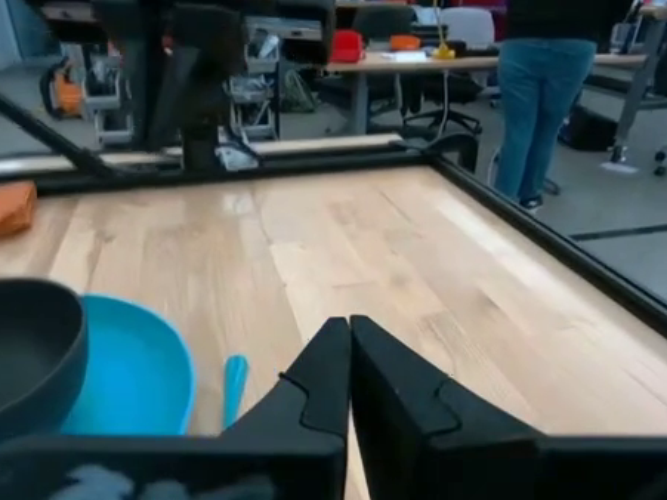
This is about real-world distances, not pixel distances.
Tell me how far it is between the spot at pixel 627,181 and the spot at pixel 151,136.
~355.6 cm
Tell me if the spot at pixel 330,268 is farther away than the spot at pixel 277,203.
No
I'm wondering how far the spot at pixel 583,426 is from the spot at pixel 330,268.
About 26.3 cm apart.
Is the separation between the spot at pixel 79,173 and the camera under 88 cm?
Yes
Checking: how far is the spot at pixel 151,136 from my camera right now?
It's 25.6 cm away.
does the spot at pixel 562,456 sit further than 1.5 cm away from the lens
Yes
